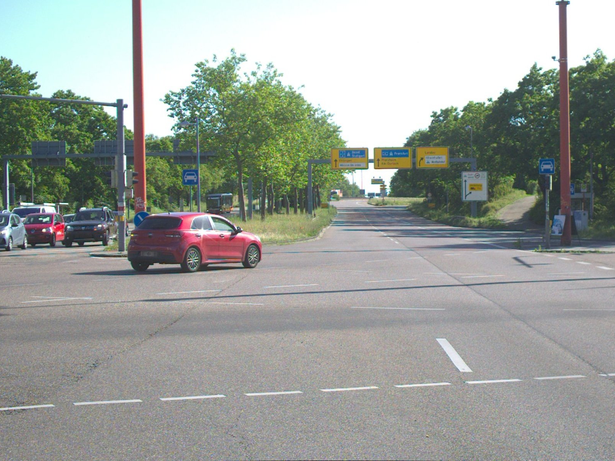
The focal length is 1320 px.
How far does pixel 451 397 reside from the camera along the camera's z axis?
11.0 m

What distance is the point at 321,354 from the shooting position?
13945mm

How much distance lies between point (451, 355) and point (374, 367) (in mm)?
1318

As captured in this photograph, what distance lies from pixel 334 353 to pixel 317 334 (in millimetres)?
2061

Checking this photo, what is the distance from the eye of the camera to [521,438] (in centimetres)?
905

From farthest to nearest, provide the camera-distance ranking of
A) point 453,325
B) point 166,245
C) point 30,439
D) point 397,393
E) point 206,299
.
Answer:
point 166,245
point 206,299
point 453,325
point 397,393
point 30,439

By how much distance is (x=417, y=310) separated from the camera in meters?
19.9

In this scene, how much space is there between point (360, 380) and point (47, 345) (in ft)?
14.6

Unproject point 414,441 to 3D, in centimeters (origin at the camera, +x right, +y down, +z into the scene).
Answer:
(73, 143, 897)

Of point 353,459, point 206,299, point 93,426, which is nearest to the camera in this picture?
point 353,459

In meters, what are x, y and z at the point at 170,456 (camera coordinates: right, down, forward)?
(-0.87, 1.43, 8.36)

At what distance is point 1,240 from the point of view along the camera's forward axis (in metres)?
50.5

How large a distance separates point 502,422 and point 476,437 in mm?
736

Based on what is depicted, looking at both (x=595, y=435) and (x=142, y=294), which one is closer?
(x=595, y=435)

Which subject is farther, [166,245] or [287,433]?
[166,245]

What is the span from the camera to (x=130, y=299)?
878 inches

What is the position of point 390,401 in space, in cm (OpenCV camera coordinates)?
(69, 140, 1089)

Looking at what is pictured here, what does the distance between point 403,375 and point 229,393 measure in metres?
1.91

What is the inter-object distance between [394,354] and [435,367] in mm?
1154

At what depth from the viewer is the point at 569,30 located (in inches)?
2146

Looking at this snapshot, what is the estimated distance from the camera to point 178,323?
17736 millimetres

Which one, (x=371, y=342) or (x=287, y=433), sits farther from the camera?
(x=371, y=342)

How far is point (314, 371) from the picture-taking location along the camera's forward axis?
12.6 m
